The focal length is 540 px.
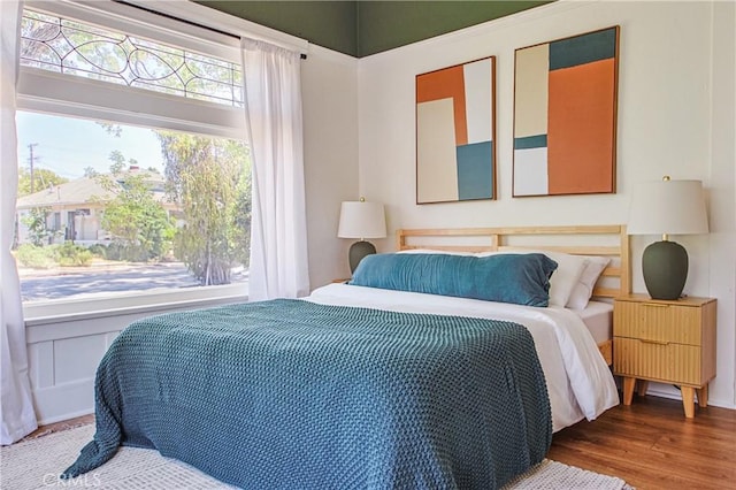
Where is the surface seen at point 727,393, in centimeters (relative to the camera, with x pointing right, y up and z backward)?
(203, -84, -307)

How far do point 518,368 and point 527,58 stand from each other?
2.48m

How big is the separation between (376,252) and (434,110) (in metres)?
1.30

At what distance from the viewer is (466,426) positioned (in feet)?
5.91

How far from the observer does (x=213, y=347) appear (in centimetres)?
218

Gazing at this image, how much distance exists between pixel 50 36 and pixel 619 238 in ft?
11.8

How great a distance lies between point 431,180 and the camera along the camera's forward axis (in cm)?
439

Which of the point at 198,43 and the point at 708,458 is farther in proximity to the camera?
the point at 198,43

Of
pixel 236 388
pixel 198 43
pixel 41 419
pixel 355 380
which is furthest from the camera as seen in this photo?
pixel 198 43

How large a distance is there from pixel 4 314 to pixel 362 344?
2.04 m

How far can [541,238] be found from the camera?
12.4ft

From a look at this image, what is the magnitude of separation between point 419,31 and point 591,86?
1.59 meters

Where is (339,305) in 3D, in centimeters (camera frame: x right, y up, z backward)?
(-16, -34, -304)

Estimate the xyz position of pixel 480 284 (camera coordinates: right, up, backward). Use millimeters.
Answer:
(632, -224, -3061)

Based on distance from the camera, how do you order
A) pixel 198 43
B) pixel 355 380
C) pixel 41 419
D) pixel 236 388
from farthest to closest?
pixel 198 43, pixel 41 419, pixel 236 388, pixel 355 380

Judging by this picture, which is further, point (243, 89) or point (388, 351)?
point (243, 89)

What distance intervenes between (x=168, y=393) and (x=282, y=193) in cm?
210

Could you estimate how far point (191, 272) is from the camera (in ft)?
12.6

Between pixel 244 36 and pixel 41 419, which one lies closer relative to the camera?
pixel 41 419

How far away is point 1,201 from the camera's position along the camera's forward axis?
9.14ft

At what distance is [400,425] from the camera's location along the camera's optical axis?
159 centimetres

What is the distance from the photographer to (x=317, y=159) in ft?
15.0

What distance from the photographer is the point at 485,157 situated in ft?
13.3
